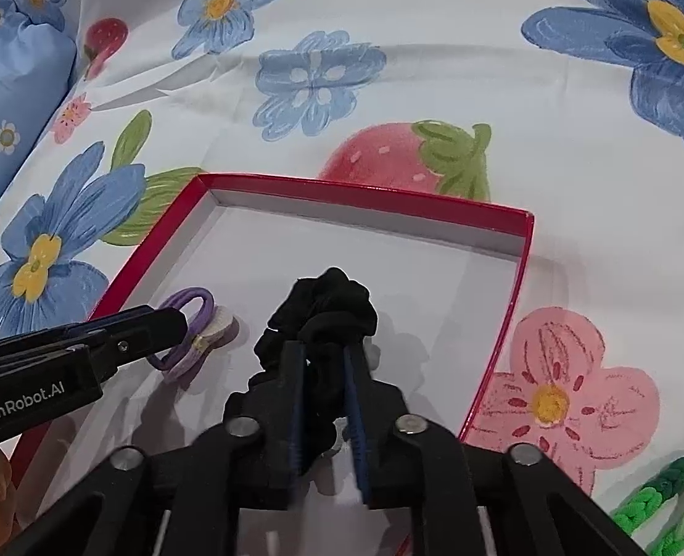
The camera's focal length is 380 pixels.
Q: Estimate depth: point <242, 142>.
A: 10.6 inches
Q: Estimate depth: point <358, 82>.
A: 9.5 inches
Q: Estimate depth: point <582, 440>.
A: 4.3 inches
